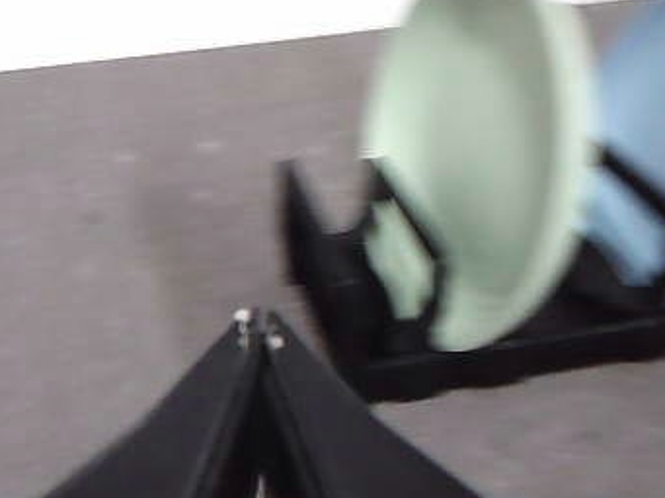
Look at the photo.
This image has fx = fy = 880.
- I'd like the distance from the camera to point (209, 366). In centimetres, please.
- 11.2 cm.
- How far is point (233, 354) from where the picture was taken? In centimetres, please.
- 11.6 cm.
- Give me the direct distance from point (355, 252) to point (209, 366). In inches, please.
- 15.2 in.
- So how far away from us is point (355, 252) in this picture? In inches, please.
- 19.6 in.
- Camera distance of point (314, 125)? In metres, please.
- 0.666 m.
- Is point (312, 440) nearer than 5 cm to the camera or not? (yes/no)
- No.
